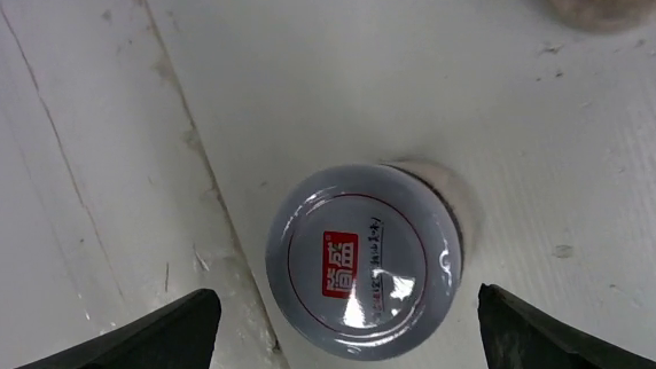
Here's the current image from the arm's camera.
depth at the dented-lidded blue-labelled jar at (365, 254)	13.4cm.
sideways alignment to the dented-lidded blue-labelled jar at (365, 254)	Right: 0.6cm.
